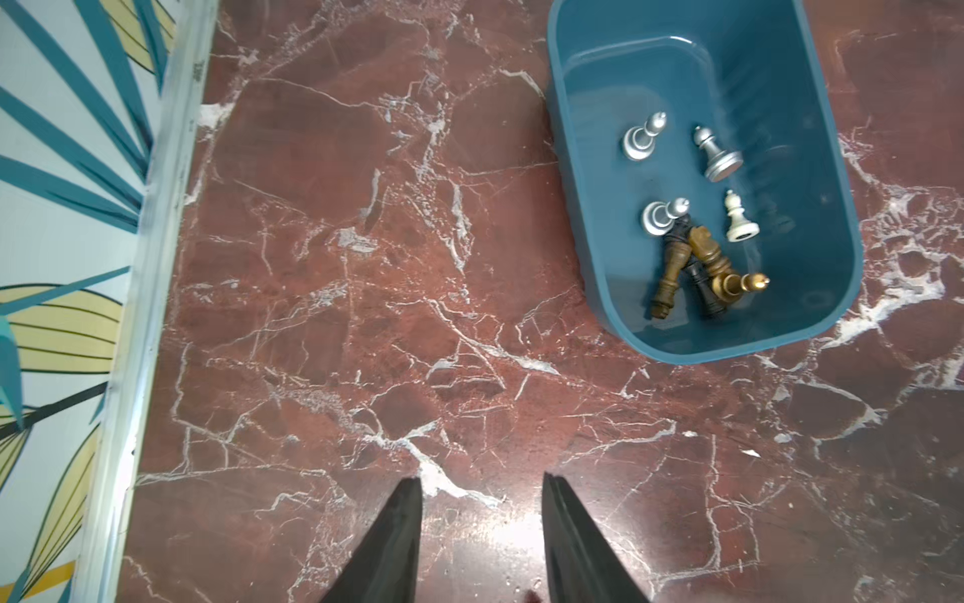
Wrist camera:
Question: Determine the lateral and vertical displacement of the end effector required to align it with the teal storage box seen at (718, 64) in the gripper's frame. (Unit: cm)
Answer: 18.9 cm to the right / 12.4 cm up

Question: In gripper-forward terms, how far away is the teal storage box seen at (718, 64) from the tips in cm?
Answer: 25.6 cm

